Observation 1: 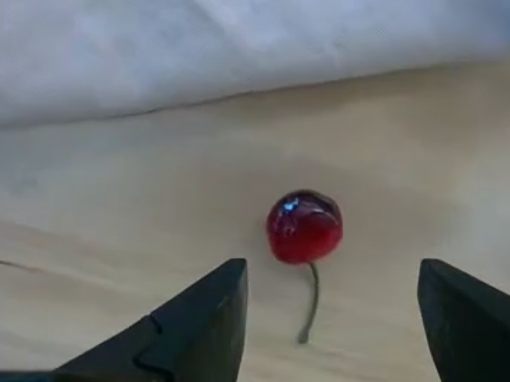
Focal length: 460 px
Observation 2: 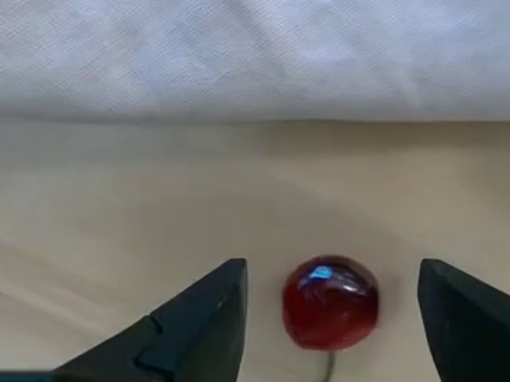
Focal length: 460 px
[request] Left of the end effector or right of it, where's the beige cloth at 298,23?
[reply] left
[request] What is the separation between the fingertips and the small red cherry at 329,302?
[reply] 0.007m
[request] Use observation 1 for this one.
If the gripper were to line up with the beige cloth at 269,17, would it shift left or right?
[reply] left
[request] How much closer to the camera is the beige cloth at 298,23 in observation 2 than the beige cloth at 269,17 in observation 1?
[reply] 0.035m
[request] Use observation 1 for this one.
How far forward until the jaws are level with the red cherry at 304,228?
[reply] 0.027m
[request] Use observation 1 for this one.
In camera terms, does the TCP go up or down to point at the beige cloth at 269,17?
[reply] up
